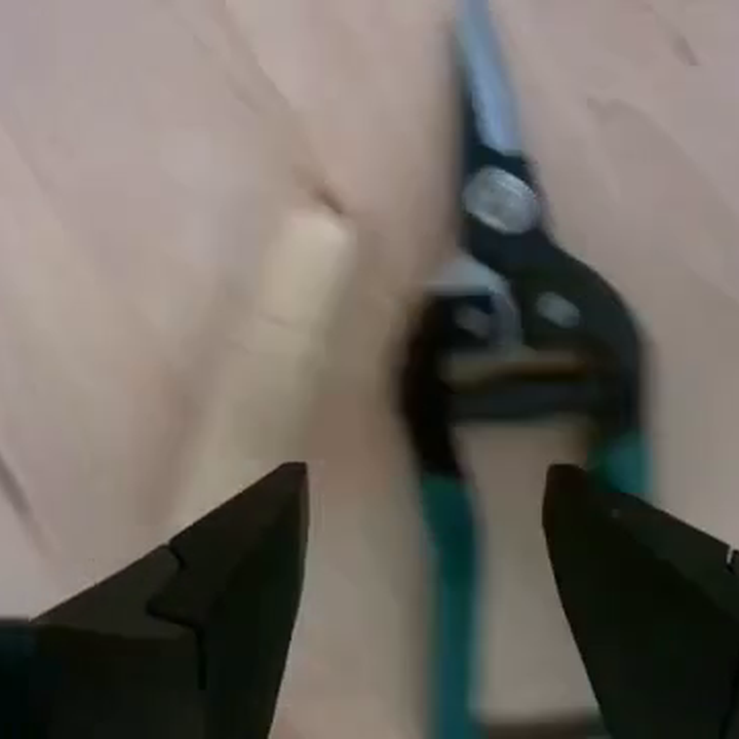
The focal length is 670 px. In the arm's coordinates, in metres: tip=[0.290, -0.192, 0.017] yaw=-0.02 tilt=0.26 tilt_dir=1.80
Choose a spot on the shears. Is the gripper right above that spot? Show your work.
Shears: at (522, 349)
Going straight down, the gripper lands at: (421, 463)
Offset right in the picture ~ 0.019 m
Offset up in the picture ~ 0.022 m
Picture right, in the arm's axes = (cos(yaw), sin(yaw)) = (cos(-0.02), sin(-0.02)) = (1.000, -0.020)
Picture up, in the arm's axes = (-sin(yaw), cos(yaw)) = (0.020, 1.000)
Move = offset right * picture right + offset up * picture up = 0.019 * (1.000, -0.020) + 0.022 * (0.020, 1.000) = (0.019, 0.022) m
New position = tip + move = (0.290, -0.192) + (0.019, 0.022) = (0.309, -0.170) m
Length of the move = sqrt(0.019**2 + 0.022**2) = 0.029 m
Lined up (within 0.02 m)? 0.029 >= 0.02, so no
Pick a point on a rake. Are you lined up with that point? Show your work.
Rake: at (278, 358)
Going straight down, the gripper lands at: (421, 463)
Offset right in the picture ~ -0.029 m
Offset up in the picture ~ 0.020 m
Picture right, in the arm's axes = (cos(yaw), sin(yaw)) = (cos(-0.02), sin(-0.02)) = (1.000, -0.020)
Picture up, in the arm's axes = (-sin(yaw), cos(yaw)) = (0.020, 1.000)
Move = offset right * picture right + offset up * picture up = -0.029 * (1.000, -0.020) + 0.020 * (0.020, 1.000) = (-0.029, 0.021) m
New position = tip + move = (0.290, -0.192) + (-0.029, 0.021) = (0.261, -0.171) m
Length of the move = sqrt((-0.029)**2 + 0.021**2) = 0.036 m
Lined up (within 0.02 m)? 0.036 >= 0.02, so no
